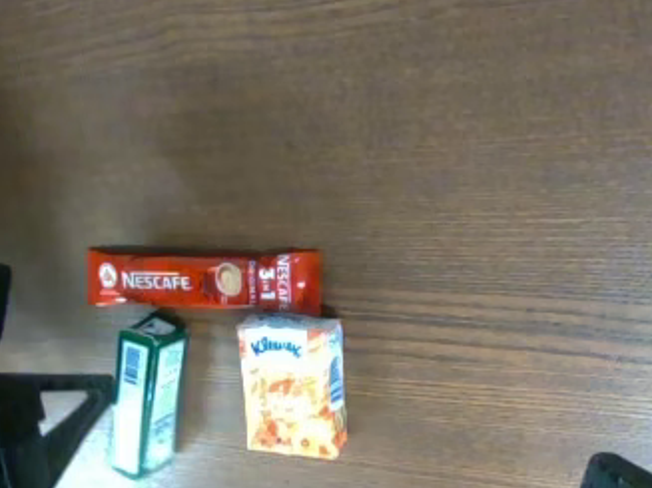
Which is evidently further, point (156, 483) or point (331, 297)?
point (156, 483)

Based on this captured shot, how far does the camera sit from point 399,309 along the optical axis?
13.56 inches

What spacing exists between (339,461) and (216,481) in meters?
0.087

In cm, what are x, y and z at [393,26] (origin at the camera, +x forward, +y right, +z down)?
(31.7, 3.2, -10.5)

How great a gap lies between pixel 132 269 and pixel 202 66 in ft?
0.413

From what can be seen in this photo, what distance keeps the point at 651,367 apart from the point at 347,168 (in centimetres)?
17.1

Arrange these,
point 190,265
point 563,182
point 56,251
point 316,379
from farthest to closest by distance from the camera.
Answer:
point 56,251 → point 190,265 → point 316,379 → point 563,182

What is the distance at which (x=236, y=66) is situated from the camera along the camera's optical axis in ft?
1.135

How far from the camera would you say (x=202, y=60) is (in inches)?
13.83

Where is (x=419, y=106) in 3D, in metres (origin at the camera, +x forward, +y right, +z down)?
(0.321, 0.045, -0.067)

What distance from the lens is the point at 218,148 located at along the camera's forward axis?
14.12 inches

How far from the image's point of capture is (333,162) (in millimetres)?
340

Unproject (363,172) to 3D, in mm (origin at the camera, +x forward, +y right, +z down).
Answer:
(336, 18, -37)

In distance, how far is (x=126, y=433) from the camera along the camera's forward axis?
0.380m

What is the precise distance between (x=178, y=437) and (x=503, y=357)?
0.208 metres

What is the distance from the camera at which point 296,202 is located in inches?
13.78

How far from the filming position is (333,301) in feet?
1.164

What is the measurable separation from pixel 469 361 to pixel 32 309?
28.7cm

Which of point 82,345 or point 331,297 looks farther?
point 82,345

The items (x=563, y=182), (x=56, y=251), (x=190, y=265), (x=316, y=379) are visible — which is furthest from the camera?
(x=56, y=251)

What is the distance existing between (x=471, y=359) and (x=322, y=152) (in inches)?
5.16

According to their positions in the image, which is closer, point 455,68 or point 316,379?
point 455,68

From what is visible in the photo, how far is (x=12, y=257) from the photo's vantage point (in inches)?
16.61
